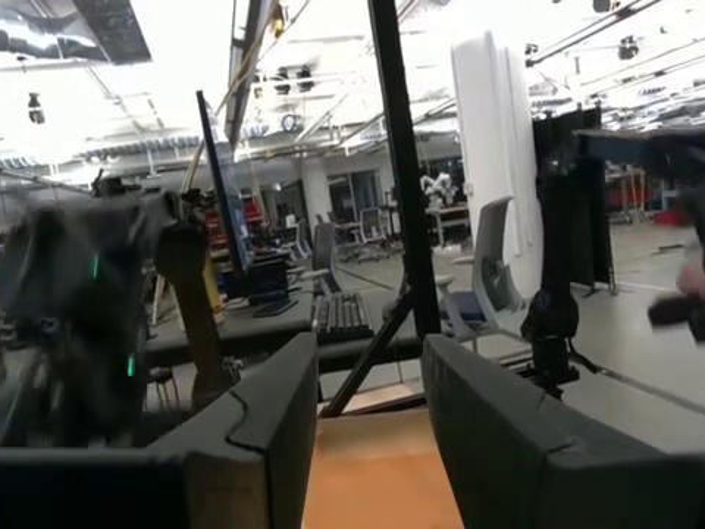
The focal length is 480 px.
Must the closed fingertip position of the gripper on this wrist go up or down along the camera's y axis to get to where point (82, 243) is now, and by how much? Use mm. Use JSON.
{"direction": "up", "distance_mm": 35}

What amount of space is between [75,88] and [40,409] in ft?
15.807

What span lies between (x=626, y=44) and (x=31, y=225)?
5.248m

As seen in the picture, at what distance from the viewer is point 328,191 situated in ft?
15.027

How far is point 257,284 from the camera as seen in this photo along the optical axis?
1.231 m

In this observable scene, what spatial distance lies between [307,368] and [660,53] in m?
5.470

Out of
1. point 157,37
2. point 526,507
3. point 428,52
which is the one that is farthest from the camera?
point 428,52

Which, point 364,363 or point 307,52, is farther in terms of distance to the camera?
point 307,52

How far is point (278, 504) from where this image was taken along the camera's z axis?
0.067 meters

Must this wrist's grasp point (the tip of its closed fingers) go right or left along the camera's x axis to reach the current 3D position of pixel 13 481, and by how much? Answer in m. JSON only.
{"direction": "left", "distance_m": 0.030}

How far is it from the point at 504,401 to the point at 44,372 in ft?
1.045

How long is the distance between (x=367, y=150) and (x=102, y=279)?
4.416 metres

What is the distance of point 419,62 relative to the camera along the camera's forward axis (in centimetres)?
404.1

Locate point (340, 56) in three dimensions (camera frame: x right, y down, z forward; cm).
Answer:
(-12.3, -195.5, 448.1)

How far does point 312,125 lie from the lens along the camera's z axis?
4565mm

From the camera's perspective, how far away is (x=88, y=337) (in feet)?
1.006

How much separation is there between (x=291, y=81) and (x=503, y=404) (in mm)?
4800

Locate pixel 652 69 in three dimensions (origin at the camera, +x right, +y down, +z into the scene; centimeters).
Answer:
(272.1, -176.8, 444.6)

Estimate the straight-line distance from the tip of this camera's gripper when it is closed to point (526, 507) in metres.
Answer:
0.051

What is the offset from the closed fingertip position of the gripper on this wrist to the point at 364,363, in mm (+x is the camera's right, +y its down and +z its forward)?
(14, 135, 638)

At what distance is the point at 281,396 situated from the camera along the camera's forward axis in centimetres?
7.4

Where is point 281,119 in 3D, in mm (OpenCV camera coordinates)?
(-688, -1386, 4538)

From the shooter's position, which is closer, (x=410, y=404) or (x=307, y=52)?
(x=410, y=404)

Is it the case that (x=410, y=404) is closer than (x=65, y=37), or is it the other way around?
(x=410, y=404)

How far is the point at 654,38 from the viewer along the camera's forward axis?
14.233 ft

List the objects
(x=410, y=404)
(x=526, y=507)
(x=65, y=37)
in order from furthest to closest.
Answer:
(x=65, y=37)
(x=410, y=404)
(x=526, y=507)

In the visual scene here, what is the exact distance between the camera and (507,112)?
344.9cm
